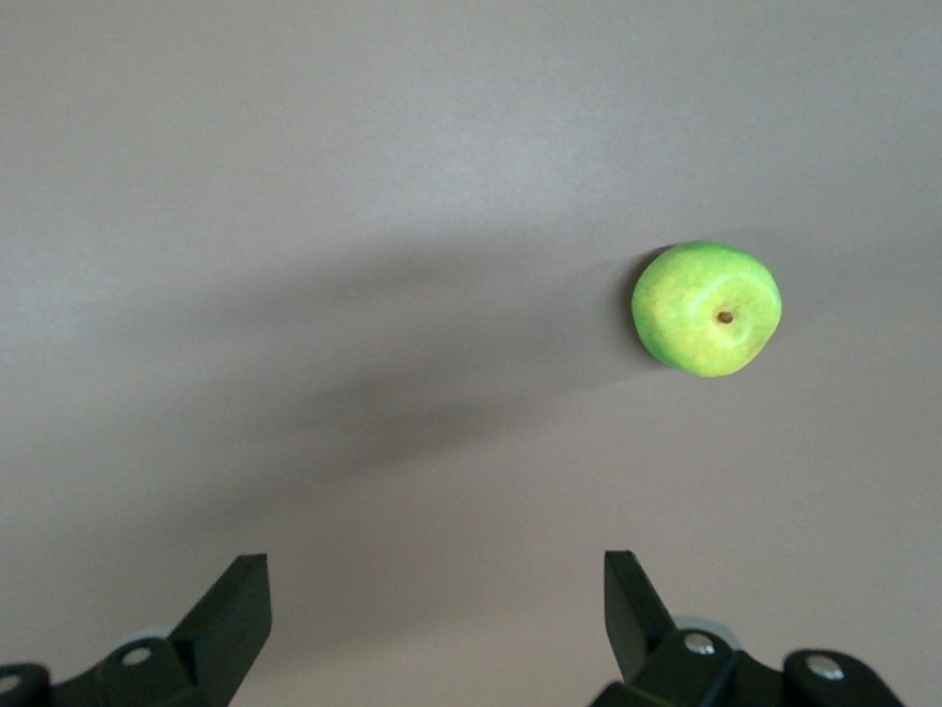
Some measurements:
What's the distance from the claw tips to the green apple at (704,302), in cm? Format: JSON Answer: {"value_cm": 22.7}
